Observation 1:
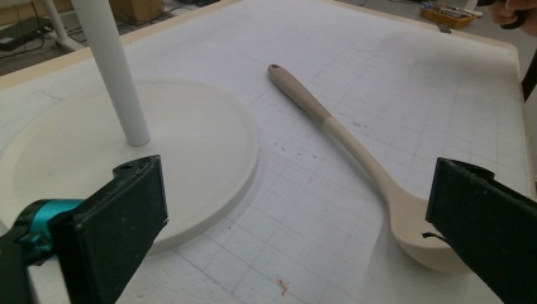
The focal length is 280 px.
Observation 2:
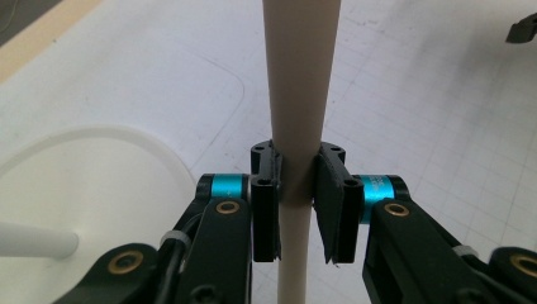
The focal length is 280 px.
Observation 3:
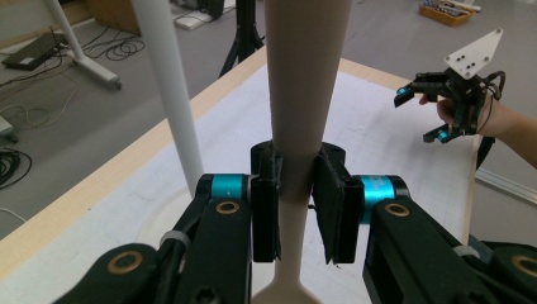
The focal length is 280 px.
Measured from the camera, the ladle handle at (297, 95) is 7.6 cm away.
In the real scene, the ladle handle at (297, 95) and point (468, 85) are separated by 47.8 cm, point to point.
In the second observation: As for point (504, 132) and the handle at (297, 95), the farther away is point (504, 132).
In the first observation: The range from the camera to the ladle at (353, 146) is 25.3 cm.
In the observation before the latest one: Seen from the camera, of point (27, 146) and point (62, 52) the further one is point (62, 52).
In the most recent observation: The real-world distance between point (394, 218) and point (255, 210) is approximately 3.7 cm.
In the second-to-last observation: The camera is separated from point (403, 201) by 7.4 cm.
